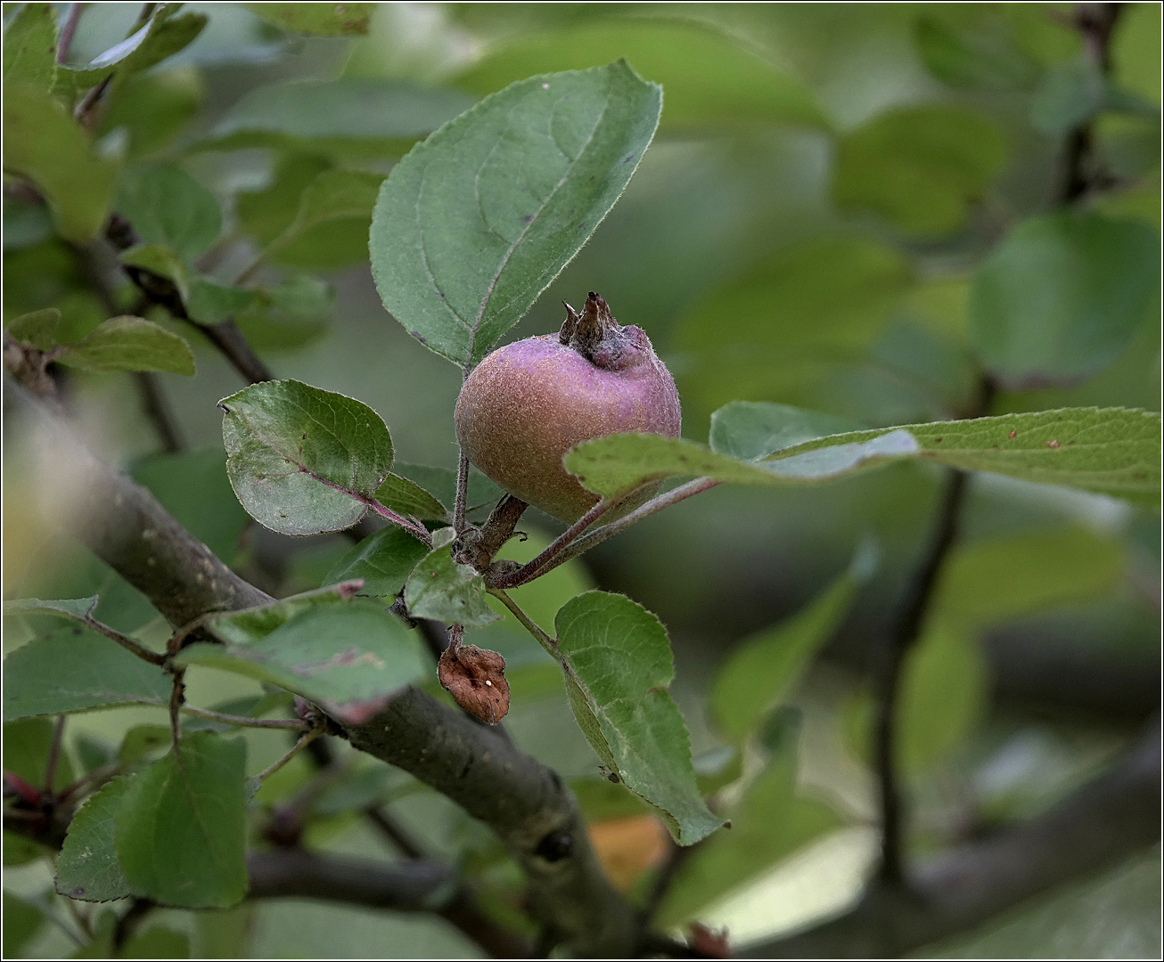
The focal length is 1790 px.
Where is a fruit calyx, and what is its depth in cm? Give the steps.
Pixel: (601, 335)
Endpoints: (562, 305), (638, 364)
Size in the image = √((638 - 562)² + (364 - 305)²) = 96 px
True size ≈ 1.3 cm
Depth = focal length × true size / size in the image = 1790 × 1.3 / 96 = 24.2 cm
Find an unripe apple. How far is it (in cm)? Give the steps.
Pixel: (562, 405)
Endpoints: (471, 460), (651, 346)
Size in the image = √((651 - 471)² + (460 - 346)²) = 213 px
True size ≈ 2.8 cm
Depth = focal length × true size / size in the image = 1790 × 2.8 / 213 = 23.5 cm
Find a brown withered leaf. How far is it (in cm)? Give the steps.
Pixel: (475, 680)
Endpoints: (448, 648), (504, 717)
Size in the image = √((504 - 448)² + (717 - 648)²) = 89 px
True size ≈ 1.2 cm
Depth = focal length × true size / size in the image = 1790 × 1.2 / 89 = 24.1 cm
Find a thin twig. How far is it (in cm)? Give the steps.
Pixel: (601, 534)
Endpoints: (494, 582), (710, 478)
Size in the image = √((710 - 494)² + (582 - 478)²) = 240 px
True size ≈ 3.2 cm
Depth = focal length × true size / size in the image = 1790 × 3.2 / 240 = 23.9 cm
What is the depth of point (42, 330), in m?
0.245
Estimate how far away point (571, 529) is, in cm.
23.3
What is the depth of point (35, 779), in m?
0.306
